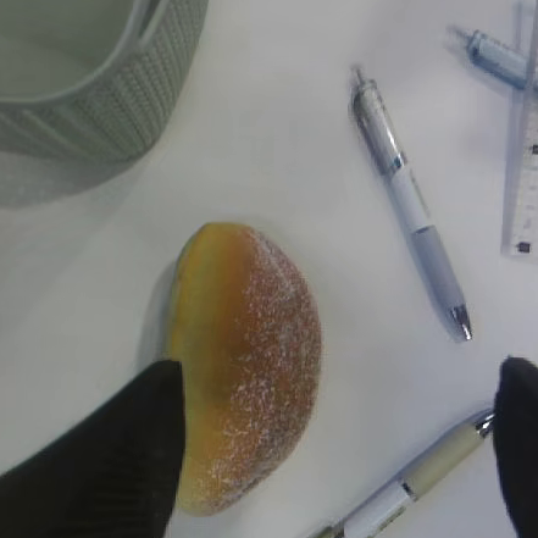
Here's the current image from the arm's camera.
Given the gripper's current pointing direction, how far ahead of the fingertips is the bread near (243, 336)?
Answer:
9.2 cm
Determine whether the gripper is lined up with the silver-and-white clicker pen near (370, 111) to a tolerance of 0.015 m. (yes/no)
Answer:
no
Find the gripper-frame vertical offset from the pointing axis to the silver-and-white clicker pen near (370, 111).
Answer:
up: 2.6 cm
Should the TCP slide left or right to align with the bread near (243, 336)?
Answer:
left
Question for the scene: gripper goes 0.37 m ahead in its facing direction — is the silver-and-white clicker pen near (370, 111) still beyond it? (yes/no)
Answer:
no
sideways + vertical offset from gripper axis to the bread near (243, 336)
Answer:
left: 3.5 cm; down: 3.8 cm
